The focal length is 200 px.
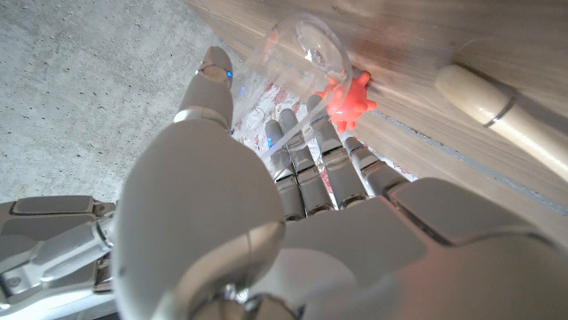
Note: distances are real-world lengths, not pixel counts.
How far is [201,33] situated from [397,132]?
702 millimetres

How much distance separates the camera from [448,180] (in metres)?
0.322

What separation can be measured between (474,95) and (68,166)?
1.002 m

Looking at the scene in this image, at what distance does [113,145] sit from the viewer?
2.347ft

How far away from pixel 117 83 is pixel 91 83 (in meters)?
0.061

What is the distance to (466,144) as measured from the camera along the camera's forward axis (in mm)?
197

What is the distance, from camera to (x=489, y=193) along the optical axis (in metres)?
0.256

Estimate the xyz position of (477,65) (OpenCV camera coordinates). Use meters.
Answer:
(0.116, -0.054, 0.116)

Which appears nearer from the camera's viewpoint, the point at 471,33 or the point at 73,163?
the point at 471,33

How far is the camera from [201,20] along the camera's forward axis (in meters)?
0.668

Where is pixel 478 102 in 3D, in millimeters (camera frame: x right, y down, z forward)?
(116, -34, 116)

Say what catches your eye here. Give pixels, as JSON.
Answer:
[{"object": "bottle", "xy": [297, 53]}]

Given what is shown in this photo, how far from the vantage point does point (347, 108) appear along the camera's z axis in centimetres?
21.2

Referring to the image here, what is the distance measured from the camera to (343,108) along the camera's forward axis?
0.699 feet

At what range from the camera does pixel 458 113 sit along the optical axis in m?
0.164

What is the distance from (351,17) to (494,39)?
9.1 centimetres

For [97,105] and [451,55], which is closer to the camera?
[451,55]

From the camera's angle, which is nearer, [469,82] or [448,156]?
[469,82]
